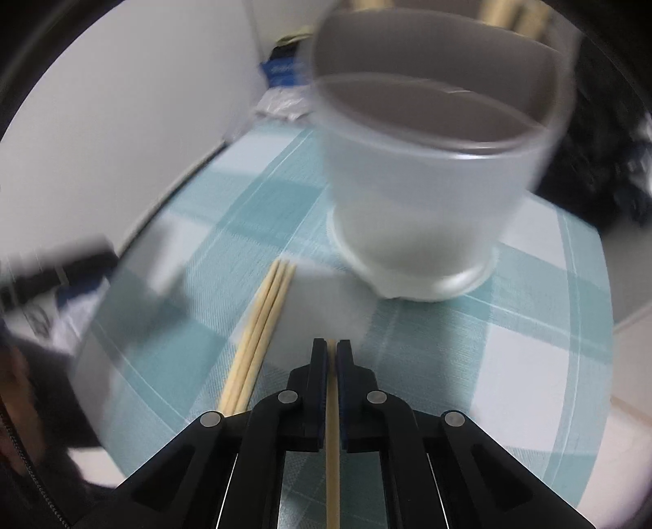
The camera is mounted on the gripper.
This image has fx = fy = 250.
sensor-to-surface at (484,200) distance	7 centimeters
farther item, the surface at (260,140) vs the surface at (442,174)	the surface at (260,140)
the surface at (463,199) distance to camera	8 centimeters
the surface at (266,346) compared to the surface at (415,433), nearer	the surface at (415,433)
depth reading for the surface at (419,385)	12 centimeters
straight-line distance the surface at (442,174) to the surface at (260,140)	26 centimeters
